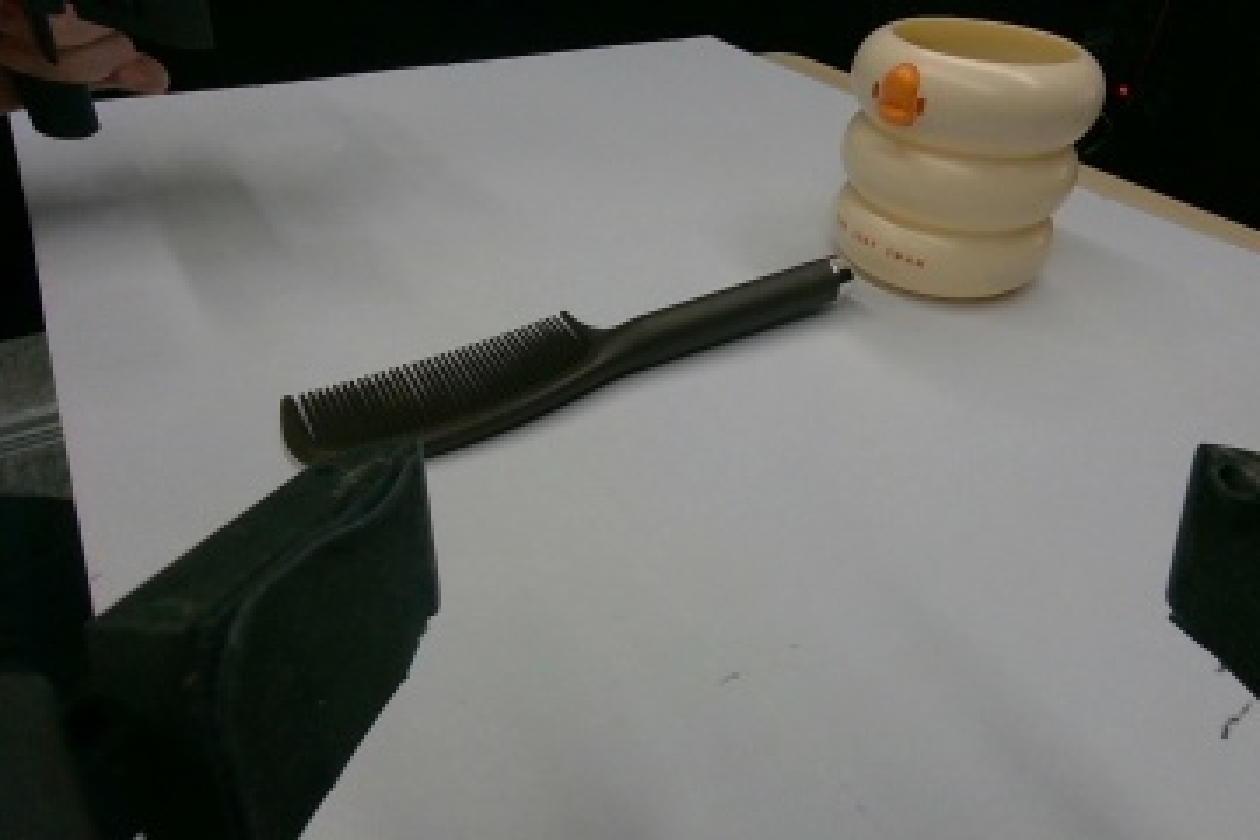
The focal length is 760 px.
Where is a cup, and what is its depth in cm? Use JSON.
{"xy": [967, 155], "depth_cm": 29.8}
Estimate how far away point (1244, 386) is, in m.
0.304
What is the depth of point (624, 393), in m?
0.273
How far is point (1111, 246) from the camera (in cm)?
40.2
